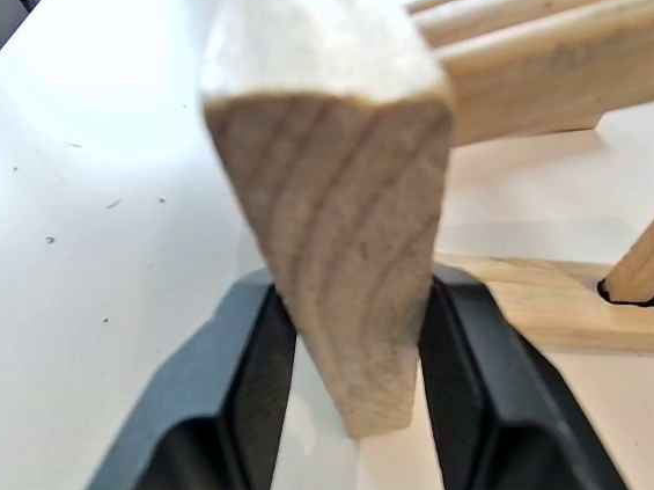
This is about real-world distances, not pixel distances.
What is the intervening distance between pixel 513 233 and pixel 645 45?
0.510 ft

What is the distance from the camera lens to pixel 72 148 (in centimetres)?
25.5

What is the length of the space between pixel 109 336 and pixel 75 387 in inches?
0.93

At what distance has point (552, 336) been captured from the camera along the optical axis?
15.4cm

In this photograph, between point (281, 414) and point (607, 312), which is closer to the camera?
point (281, 414)

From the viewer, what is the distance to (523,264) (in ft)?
0.577

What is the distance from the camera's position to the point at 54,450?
134 millimetres

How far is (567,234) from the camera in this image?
20.4 cm

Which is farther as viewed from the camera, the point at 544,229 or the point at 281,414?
the point at 544,229

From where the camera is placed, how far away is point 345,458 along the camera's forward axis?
129 mm

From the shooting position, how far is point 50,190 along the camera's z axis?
227 mm

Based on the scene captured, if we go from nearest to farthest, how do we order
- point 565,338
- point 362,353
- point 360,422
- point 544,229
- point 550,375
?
point 550,375, point 362,353, point 360,422, point 565,338, point 544,229

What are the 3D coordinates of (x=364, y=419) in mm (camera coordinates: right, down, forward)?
(13, 61, 121)

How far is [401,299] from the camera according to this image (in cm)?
7.0

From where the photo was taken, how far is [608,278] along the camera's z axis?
16.0cm

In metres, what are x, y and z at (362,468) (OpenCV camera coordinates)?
(0.013, 0.083, 0.127)

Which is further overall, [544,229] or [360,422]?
[544,229]

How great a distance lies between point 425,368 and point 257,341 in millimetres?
39

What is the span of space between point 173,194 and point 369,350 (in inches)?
7.51

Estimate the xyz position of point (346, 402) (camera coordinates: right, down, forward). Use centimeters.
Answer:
(0.6, 4.9, 10.7)

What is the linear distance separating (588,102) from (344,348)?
71 millimetres

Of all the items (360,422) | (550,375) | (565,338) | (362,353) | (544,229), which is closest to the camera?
(550,375)

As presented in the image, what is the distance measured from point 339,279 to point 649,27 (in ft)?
0.236
